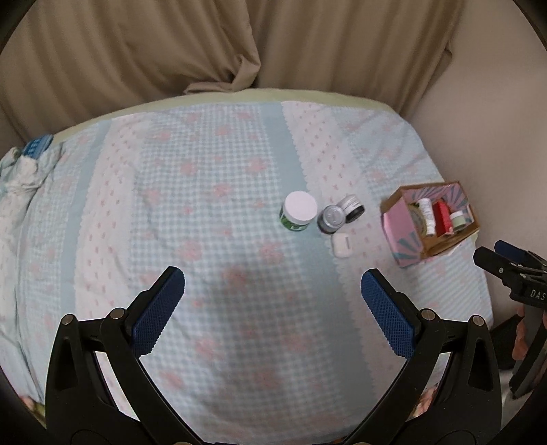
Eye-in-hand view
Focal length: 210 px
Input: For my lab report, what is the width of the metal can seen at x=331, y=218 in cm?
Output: 6.5 cm
